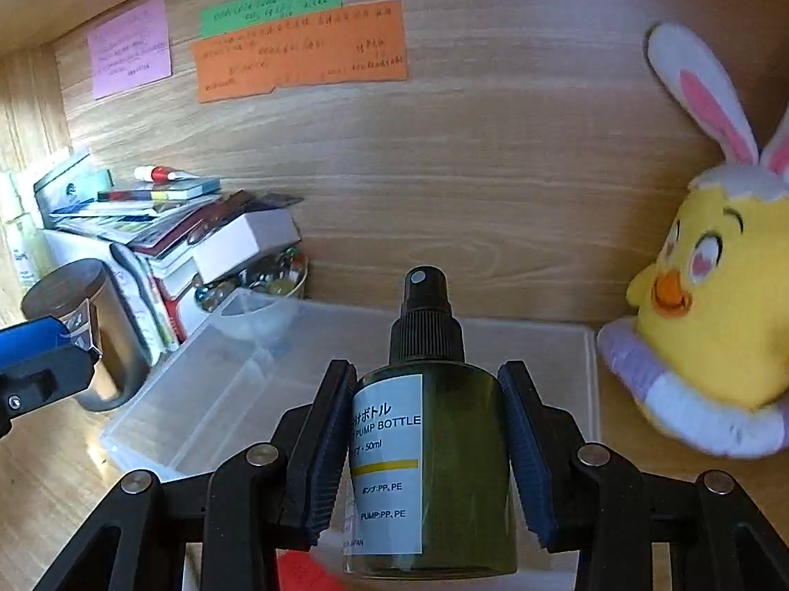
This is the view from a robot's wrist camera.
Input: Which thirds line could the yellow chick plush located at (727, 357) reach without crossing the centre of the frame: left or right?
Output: right
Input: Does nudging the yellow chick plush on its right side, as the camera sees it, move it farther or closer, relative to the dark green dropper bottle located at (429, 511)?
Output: closer
